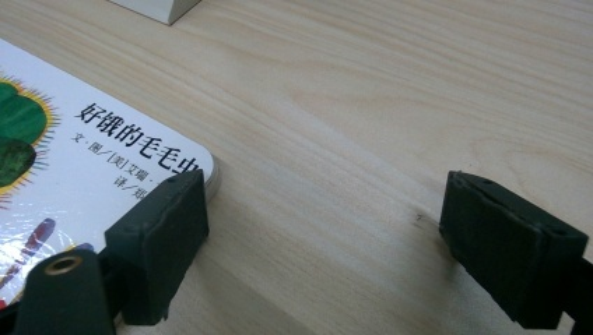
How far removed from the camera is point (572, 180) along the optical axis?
0.362ft

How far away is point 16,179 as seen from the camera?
0.10m

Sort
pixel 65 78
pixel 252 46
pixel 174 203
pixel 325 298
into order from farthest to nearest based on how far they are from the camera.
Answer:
1. pixel 252 46
2. pixel 65 78
3. pixel 325 298
4. pixel 174 203

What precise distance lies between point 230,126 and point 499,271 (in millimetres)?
100

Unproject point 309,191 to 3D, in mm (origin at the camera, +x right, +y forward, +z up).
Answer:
(5, 109, -9)

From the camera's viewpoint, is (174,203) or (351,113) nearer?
(174,203)

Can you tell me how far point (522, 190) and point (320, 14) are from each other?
0.12 meters

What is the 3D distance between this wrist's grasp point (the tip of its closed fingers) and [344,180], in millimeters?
9

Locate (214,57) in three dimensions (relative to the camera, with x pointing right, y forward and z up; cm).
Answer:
(-3.8, 14.3, 5.2)

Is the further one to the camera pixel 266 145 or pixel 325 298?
pixel 266 145

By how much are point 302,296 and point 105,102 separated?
0.10m

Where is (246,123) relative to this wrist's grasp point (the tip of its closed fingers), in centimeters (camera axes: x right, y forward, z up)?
(-2.9, 1.2, 2.4)

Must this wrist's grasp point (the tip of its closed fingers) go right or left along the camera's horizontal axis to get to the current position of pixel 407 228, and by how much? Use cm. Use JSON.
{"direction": "right", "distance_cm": 2.9}

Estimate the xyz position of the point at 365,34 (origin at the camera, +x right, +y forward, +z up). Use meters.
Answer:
(0.035, 0.150, 0.066)

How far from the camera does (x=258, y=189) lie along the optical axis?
110mm

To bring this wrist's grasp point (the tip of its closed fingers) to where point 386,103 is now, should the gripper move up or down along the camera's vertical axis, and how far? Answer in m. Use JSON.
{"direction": "up", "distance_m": 0.033}

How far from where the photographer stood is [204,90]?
0.13m

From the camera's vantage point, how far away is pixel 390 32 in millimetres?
151

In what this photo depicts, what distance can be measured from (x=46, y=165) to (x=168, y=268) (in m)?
0.07

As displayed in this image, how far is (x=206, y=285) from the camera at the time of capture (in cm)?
9.4

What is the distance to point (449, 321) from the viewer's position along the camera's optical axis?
8.8 centimetres

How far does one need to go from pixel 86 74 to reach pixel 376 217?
0.14m

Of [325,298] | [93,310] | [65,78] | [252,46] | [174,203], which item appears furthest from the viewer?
[252,46]

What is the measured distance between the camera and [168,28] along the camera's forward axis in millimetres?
154

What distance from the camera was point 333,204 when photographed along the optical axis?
0.11 meters

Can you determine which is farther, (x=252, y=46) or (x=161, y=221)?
(x=252, y=46)

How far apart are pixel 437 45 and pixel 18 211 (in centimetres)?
17.7
